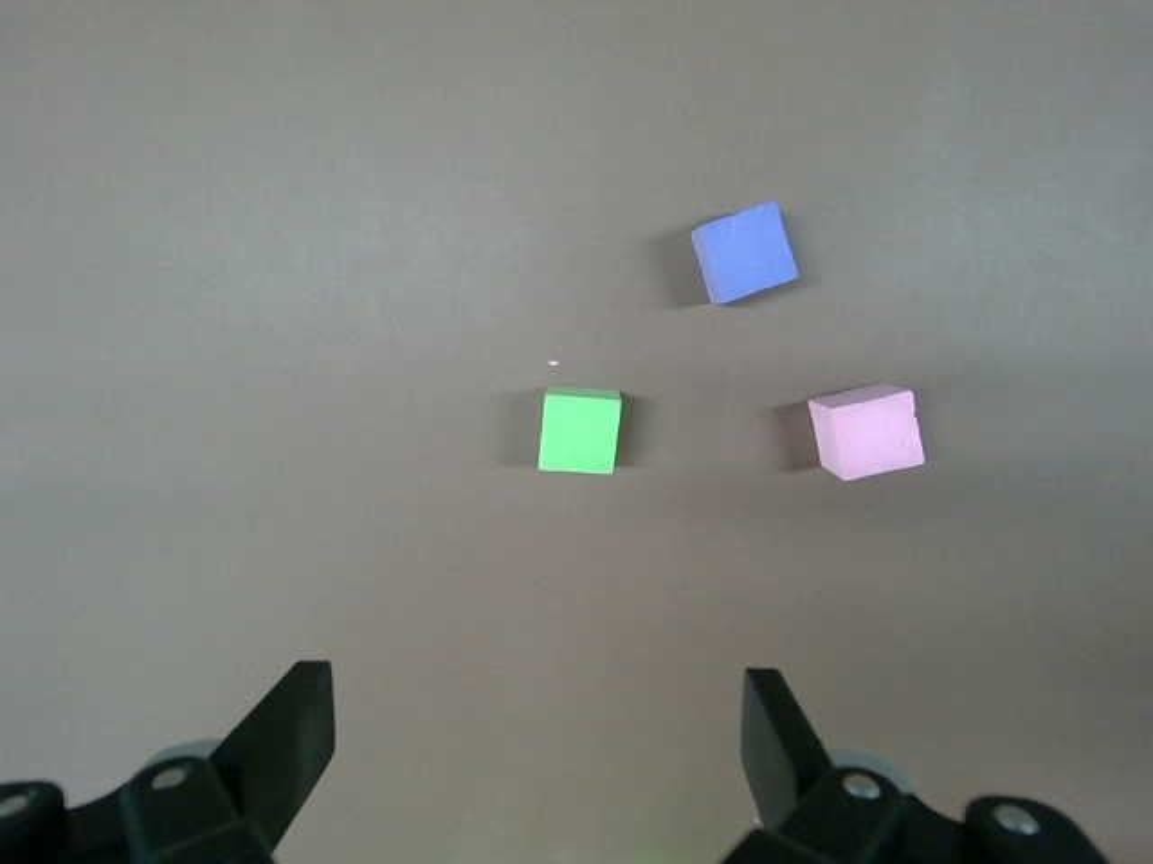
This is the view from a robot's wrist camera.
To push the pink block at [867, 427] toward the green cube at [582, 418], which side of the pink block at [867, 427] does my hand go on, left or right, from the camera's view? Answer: right
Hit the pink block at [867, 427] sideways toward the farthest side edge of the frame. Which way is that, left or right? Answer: left
